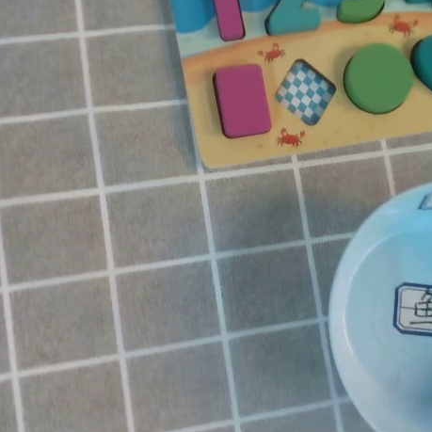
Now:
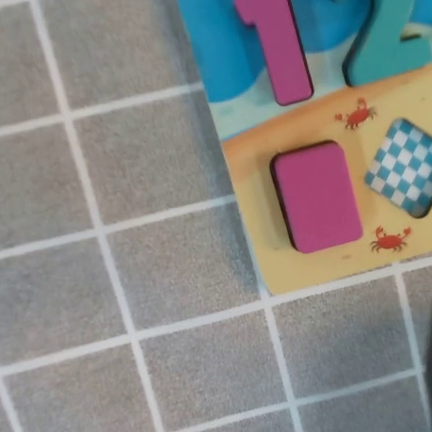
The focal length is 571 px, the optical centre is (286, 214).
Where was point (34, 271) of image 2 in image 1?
[38, 134]
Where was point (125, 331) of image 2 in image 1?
[96, 185]
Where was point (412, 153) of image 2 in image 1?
[308, 86]
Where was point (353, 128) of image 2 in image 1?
[269, 61]
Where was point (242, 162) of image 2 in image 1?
[194, 74]
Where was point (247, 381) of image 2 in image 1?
[180, 232]
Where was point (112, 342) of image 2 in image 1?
[85, 192]
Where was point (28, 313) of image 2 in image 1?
[28, 163]
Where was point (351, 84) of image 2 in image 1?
[269, 33]
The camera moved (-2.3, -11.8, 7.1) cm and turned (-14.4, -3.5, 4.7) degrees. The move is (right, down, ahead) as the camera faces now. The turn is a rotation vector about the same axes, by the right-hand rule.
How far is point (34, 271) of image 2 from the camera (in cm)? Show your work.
In image 1: (38, 134)
Lens distortion: small
Corrected for the turn = (38, 134) rotated by (14.4, 3.5, -4.7) degrees = (52, 4)
Disparity in y = 4 − 271 = -267 px
Pixels from centre = 4 − 214 = -210 px
Depth = (focal length × move down − pixels from centre × move ahead) / disparity = (571 × (-11.8) − (-210) × 7.1) / (-267) = (-6737.8 − (-1491)) / (-267) = -5246.8 / (-267) = 19.7 cm
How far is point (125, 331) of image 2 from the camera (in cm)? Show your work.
In image 1: (96, 185)
Lens distortion: small
Corrected for the turn = (96, 185) rotated by (14.4, 3.5, -4.7) degrees = (119, 53)
Disparity in y = 53 − 331 = -278 px
Pixels from centre = 53 − 214 = -161 px
Depth = (focal length × move down − pixels from centre × move ahead) / disparity = (571 × (-11.8) − (-161) × 7.1) / (-278) = (-6737.8 − (-1143.1)) / (-278) = -5594.7 / (-278) = 20.1 cm
